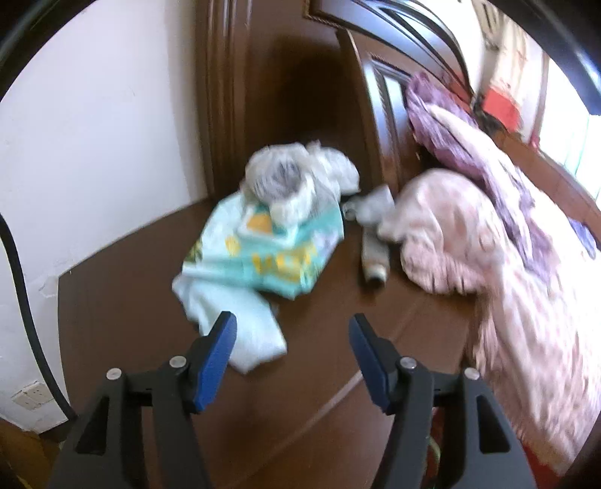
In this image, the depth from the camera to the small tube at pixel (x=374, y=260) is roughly 25.1 centimeters.
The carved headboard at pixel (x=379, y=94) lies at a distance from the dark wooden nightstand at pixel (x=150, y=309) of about 41.3 centimeters.
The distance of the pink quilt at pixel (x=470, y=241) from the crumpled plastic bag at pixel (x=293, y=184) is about 25.4 centimeters.
